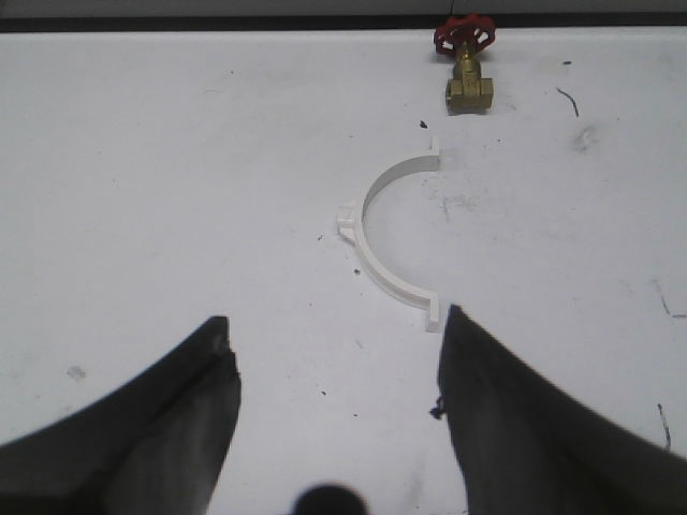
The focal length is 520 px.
Q: Where along the depth axis is the surface at (490,64), counting from the camera? Answer in a sentence.
A: The camera is 46.4 centimetres from the surface at (490,64).
Q: Can you tell me which is farther away, the surface at (462,29) or the surface at (52,464)? Tell me briefly.
A: The surface at (462,29), I'd say.
Q: Need depth of the surface at (626,166) from the camera. Tell me briefly.
A: Roughly 41.0 centimetres.
